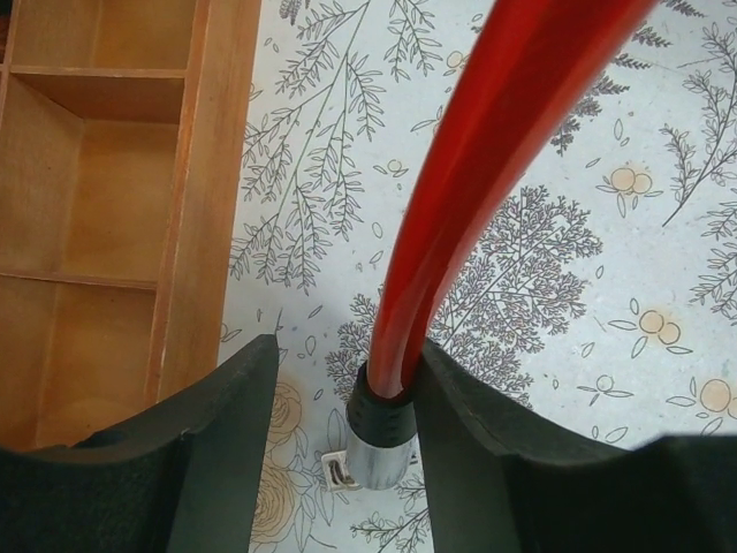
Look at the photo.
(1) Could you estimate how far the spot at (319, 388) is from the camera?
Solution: About 21.9 centimetres
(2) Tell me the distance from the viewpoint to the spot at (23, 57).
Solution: About 20.7 centimetres
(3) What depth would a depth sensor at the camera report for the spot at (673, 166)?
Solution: About 21.1 centimetres
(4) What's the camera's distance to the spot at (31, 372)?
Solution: About 22.4 centimetres
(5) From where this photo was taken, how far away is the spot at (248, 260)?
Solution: About 23.0 centimetres
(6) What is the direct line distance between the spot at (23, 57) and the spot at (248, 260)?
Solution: About 13.0 centimetres
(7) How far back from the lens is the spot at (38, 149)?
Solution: About 21.9 centimetres
